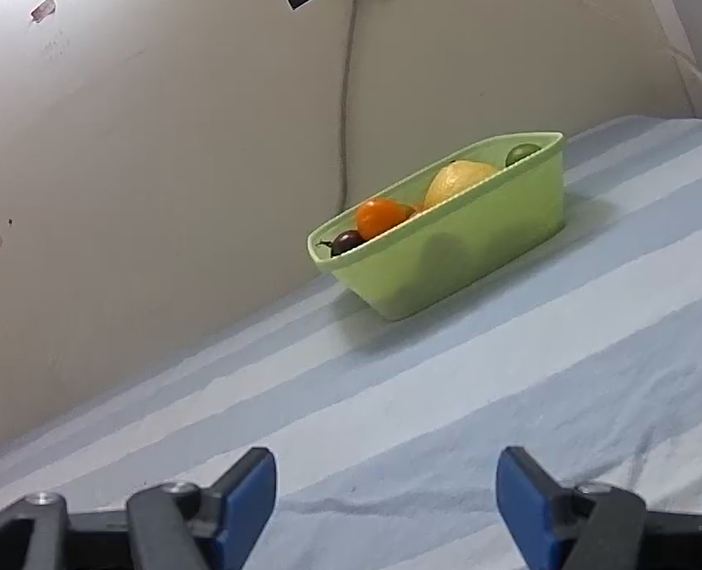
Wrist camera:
Q1. please estimate depth for the spot at pixel (434, 487)
A1. Roughly 217 millimetres

Q2. How far does the camera sit from the spot at pixel (59, 246)?
A2. Roughly 629 millimetres

Q3. How far into the scene is the spot at pixel (403, 149), counting from the camera?
A3. Roughly 603 millimetres

Q4. how far away is the spot at pixel (91, 525) from the camera in this shot
A4. Roughly 83 millimetres

Q5. Let me know whether the spot at pixel (279, 263) is farther from the camera than 400 millimetres.
A5. Yes

Q6. What's the depth of the spot at pixel (329, 518) in this frame?
A6. Roughly 233 millimetres

Q7. Could you work out the distance between the spot at pixel (279, 263) and the spot at pixel (83, 526)?
A7. Roughly 560 millimetres

Q8. Work out how far the spot at pixel (83, 526) is from the camera's viewpoint.
A8. Roughly 82 millimetres

